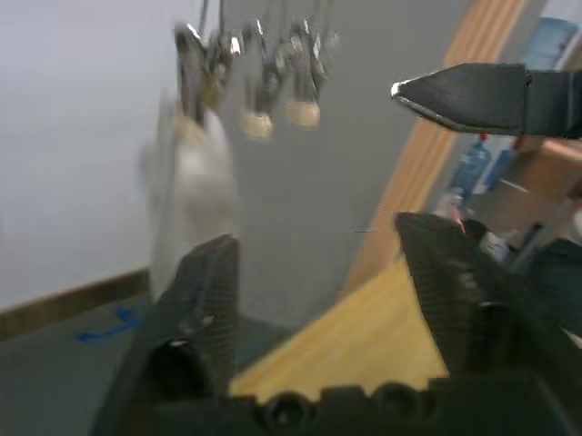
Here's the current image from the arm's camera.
Which is further into the scene, the spot at (506, 83) or the spot at (547, 402)?
Answer: It would be the spot at (506, 83).
Of the two, the spot at (518, 295) and the spot at (457, 114), which one is farther back?
Answer: The spot at (457, 114), by depth.
At what distance from the camera does the spot at (447, 281) appear, in cm?
Answer: Somewhere near 7.4 cm.
Please report the distance between the lens and the spot at (499, 116). In cm, please.
Answer: Its depth is about 13.5 cm.
I want to know how far the spot at (190, 315) is from the camera. In cm, please.
Answer: About 6.8 cm.
how far between the spot at (506, 83) and the spot at (518, 295)
In cm, please.
Answer: The distance is about 10.0 cm.
